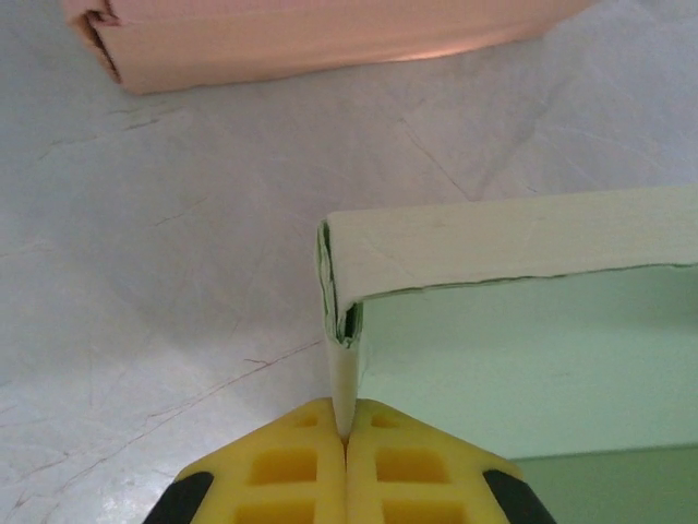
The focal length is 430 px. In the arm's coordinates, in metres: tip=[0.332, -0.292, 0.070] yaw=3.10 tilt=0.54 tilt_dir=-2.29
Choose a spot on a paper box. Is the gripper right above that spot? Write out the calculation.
Paper box: pixel (176, 44)
Where the gripper would land: (291, 366)
Gap right in the picture ≈ -0.033 m
Gap up in the picture ≈ 0.083 m
Picture right, in the arm's axes = (cos(yaw), sin(yaw)) = (cos(3.10), sin(3.10)) = (-0.999, 0.042)
Picture up, in the arm's axes = (-sin(yaw), cos(yaw)) = (-0.042, -0.999)
Move = gap right × picture right + gap up × picture up = -0.033 × (-0.999, 0.042) + 0.083 × (-0.042, -0.999) = (0.029, -0.084) m
Goal = tip + move = (0.332, -0.292) + (0.029, -0.084) = (0.361, -0.376) m
Distance to move = √(0.029² + (-0.084)²) = 0.089 m
Lined up (within 0.02 m)? 0.089 ≥ 0.02, so no
